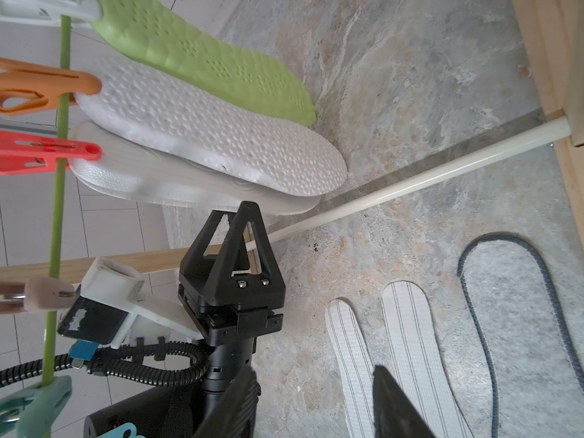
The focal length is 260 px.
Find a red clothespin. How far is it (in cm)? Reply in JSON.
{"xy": [29, 153], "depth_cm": 14.0}
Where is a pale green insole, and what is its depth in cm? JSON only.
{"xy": [139, 27], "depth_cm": 18.8}
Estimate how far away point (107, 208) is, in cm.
69.2
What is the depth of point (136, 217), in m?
0.734
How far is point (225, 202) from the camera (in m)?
0.228
